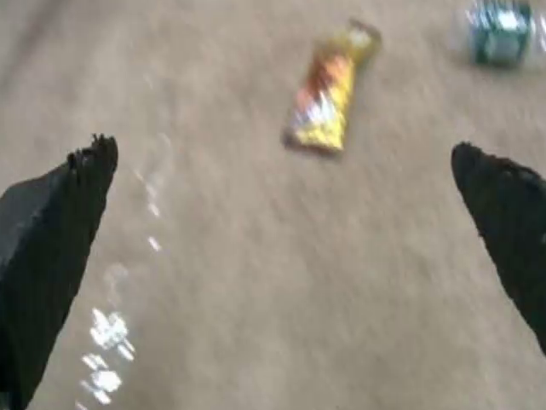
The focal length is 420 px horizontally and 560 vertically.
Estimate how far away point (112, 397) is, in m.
0.397
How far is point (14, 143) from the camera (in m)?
0.600
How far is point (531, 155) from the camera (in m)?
0.468
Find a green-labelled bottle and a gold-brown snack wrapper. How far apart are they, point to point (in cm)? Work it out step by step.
Green-labelled bottle: pixel (530, 34), depth ≈ 50.6 cm
Gold-brown snack wrapper: pixel (330, 88), depth ≈ 54.0 cm
Difference across the image ≈ 24.3 cm
Depth difference = 54.0 - 50.6 = 3.4 cm
Straight-line distance = sqrt(difference across the image^2 + depth difference^2) = sqrt(24.3^2 + 3.4^2) = 24.5 cm
